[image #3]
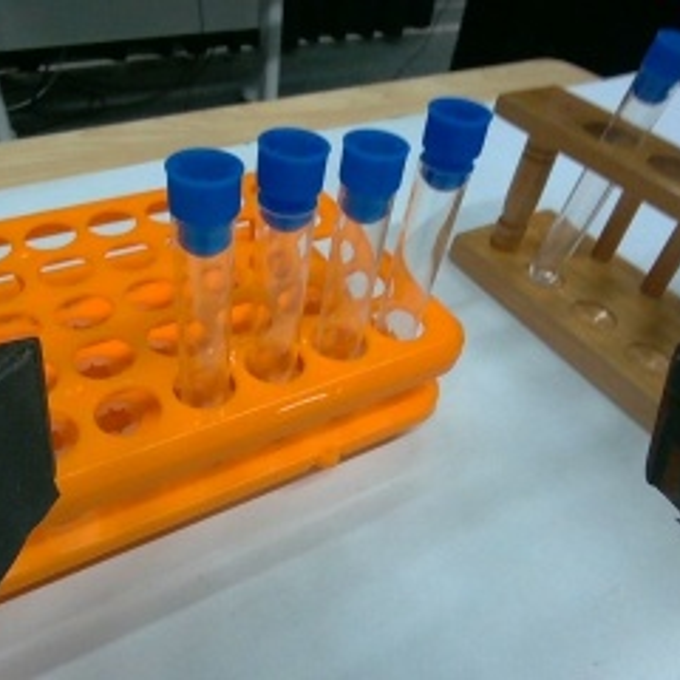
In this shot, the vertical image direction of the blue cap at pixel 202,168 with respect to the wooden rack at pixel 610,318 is up.
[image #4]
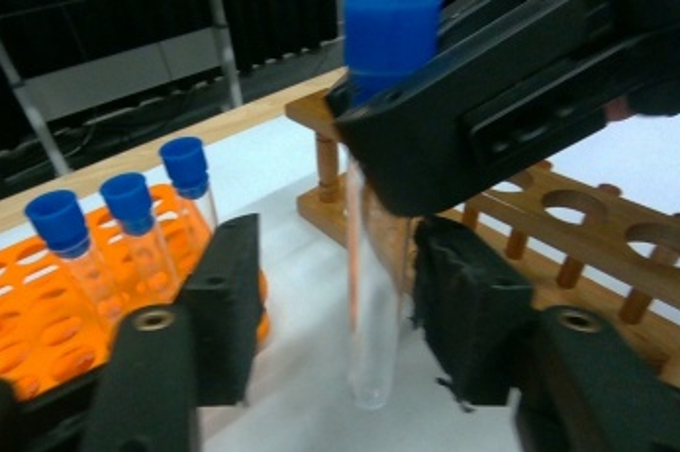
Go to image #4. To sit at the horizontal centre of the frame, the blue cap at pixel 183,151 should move right.
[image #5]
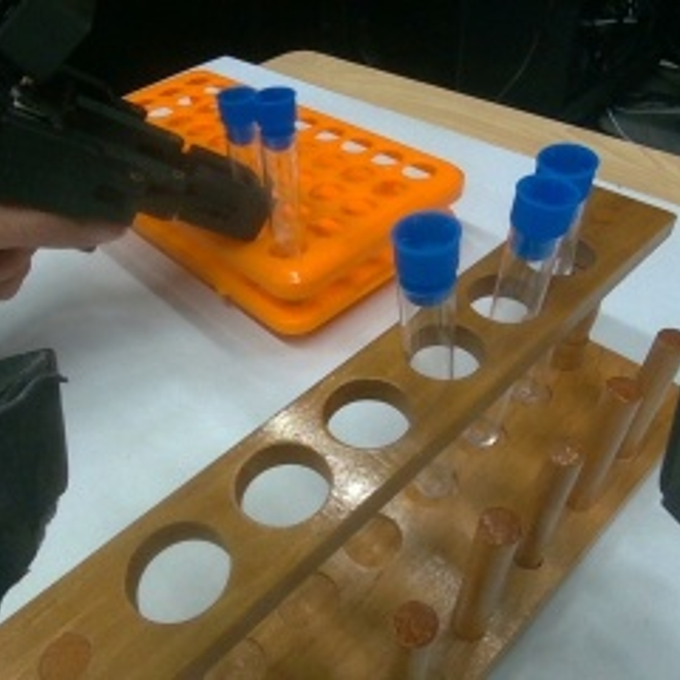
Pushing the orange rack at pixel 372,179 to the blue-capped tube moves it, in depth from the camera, closer
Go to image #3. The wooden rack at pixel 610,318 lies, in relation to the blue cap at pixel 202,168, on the right side of it in the image.
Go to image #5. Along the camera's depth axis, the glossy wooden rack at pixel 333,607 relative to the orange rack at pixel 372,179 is closer.
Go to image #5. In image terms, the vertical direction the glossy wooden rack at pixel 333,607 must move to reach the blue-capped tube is up.
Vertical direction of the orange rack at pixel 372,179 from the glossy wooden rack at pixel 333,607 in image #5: up
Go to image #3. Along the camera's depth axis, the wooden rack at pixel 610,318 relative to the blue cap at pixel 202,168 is farther.
